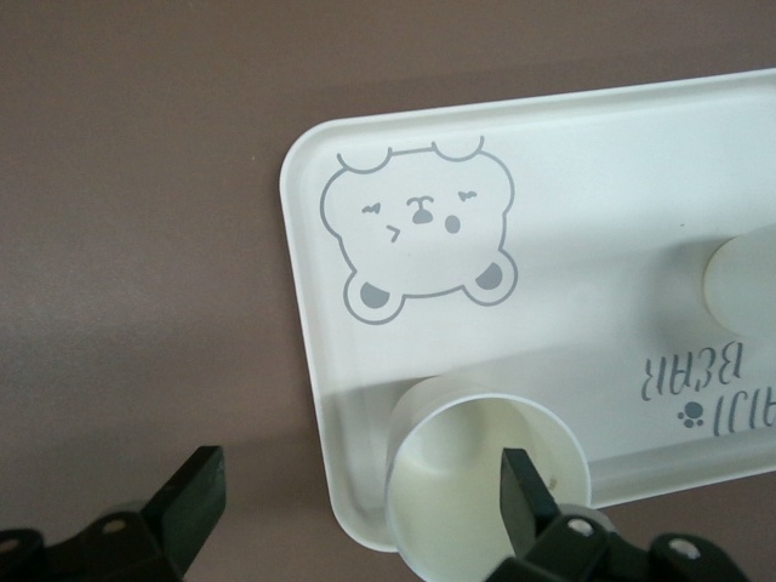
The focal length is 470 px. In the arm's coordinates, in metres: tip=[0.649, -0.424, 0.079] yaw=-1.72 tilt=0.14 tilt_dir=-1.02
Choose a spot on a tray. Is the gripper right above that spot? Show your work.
Tray: pixel (521, 245)
Going straight down, the gripper lands at: (356, 416)
Error right in the image ≈ 0.091 m
Error up in the image ≈ 0.087 m
Image right, in the arm's axes = (cos(yaw), sin(yaw)) = (cos(-1.72), sin(-1.72)) = (-0.149, -0.989)
Image up, in the arm's axes = (-sin(yaw), cos(yaw)) = (0.989, -0.149)
Move = error right × image right + error up × image up = 0.091 × (-0.149, -0.989) + 0.087 × (0.989, -0.149) = (0.072, -0.103) m
Goal = tip + move = (0.649, -0.424) + (0.072, -0.103) = (0.721, -0.527) m
Length of the move = √(0.072² + (-0.103)²) = 0.126 m
Lined up (within 0.02 m)? 0.126 ≥ 0.02, so no
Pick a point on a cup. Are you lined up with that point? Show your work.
Cup: pixel (740, 279)
Going straight down, the gripper lands at: (356, 416)
Error right in the image ≈ 0.205 m
Error up in the image ≈ 0.067 m
Image right, in the arm's axes = (cos(yaw), sin(yaw)) = (cos(-1.72), sin(-1.72)) = (-0.149, -0.989)
Image up, in the arm's axes = (-sin(yaw), cos(yaw)) = (0.989, -0.149)
Move = error right × image right + error up × image up = 0.205 × (-0.149, -0.989) + 0.067 × (0.989, -0.149) = (0.036, -0.213) m
Goal = tip + move = (0.649, -0.424) + (0.036, -0.213) = (0.685, -0.637) m
Length of the move = √(0.036² + (-0.213)²) = 0.216 m
Lined up (within 0.02 m)? 0.216 ≥ 0.02, so no
